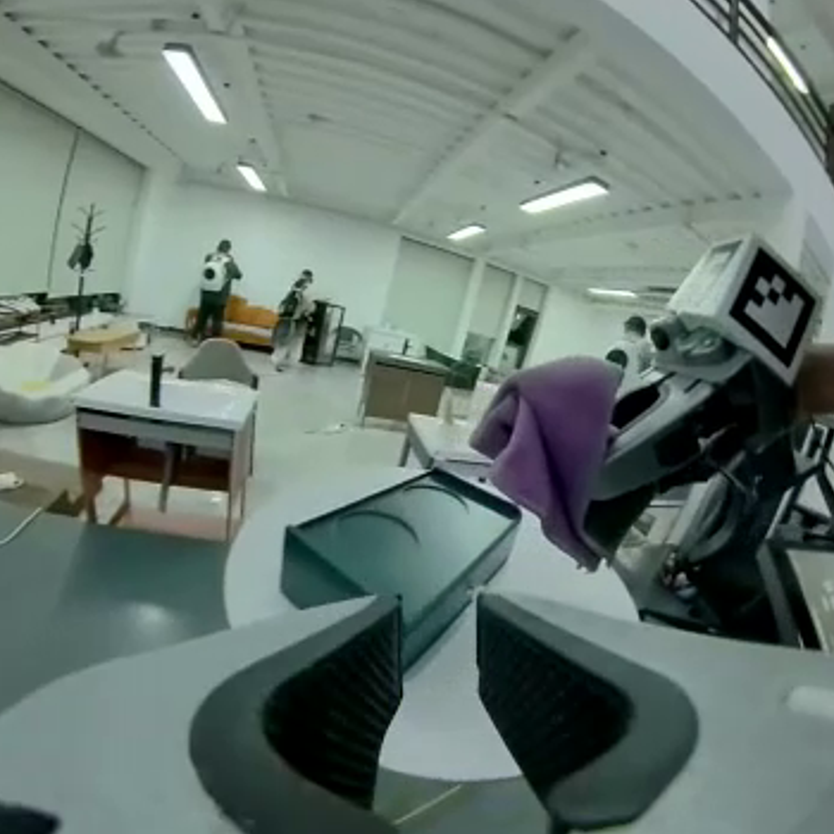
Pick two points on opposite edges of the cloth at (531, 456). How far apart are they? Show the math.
Physical span ≈ 7.9 cm
Edges: (476, 451), (602, 464)
Apparent span = sqrt((602 - 476)^2 + (464 - 451)^2) = 127 px
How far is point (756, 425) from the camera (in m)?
0.17
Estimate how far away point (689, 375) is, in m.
0.20
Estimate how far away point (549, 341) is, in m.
4.96
